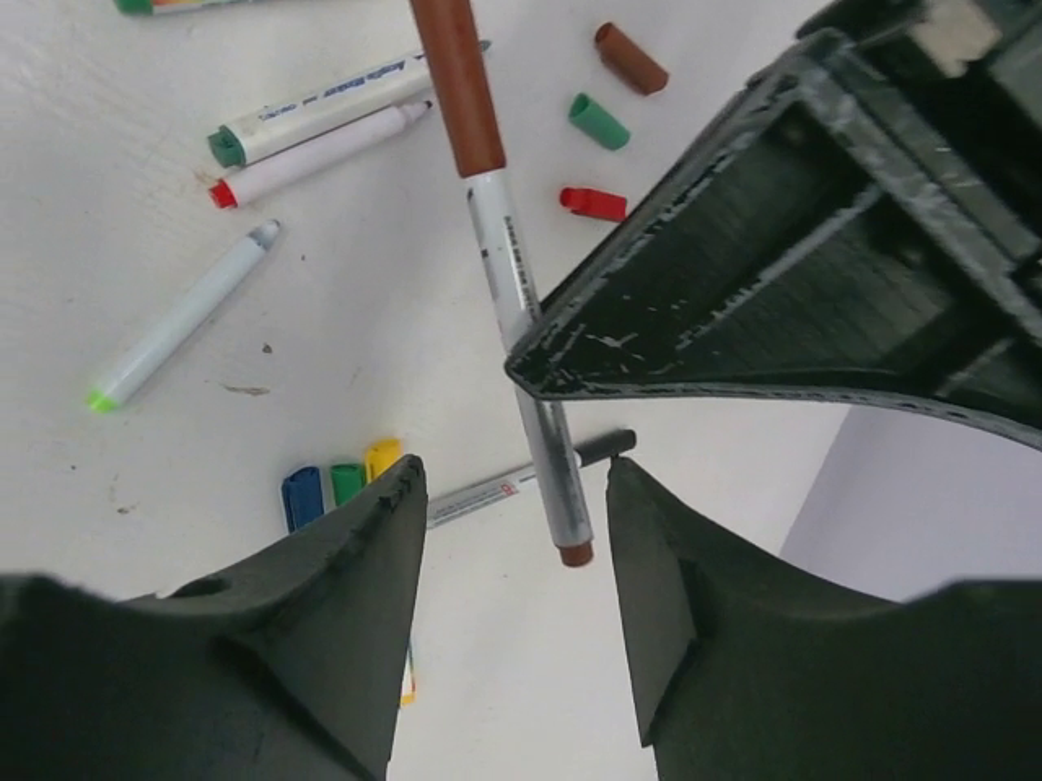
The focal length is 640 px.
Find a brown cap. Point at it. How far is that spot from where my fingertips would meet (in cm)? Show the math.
Where the fingertips would meet: at (517, 470), depth ≈ 14.9 cm
Brown cap: at (627, 61), depth ≈ 27.7 cm
Ahead = object depth − fingertip depth = 27.7 − 14.9 = 12.8 cm
Right of the fingertips ≈ 4.7 cm
Down from the fingertips ≈ -16.5 cm
Straight-line distance = √(ahead² + right² + down²) = √(12.8² + 4.7² + (-16.5)²) = 21.4 cm
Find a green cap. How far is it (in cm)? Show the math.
Position in the image: (588, 114)
Edges: (571, 103), (624, 144)
Apparent span = √((624 − 571)² + (144 − 103)²) = 67 px
Physical span ≈ 3.1 cm
Distance = focal length × physical span / apparent span = 640 × 3.1 / 67 = 29.6 cm
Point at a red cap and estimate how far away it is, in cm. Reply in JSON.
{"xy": [598, 204], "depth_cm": 28.8}
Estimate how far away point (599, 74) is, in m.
0.282
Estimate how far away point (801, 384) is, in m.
0.125
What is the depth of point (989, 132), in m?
0.093
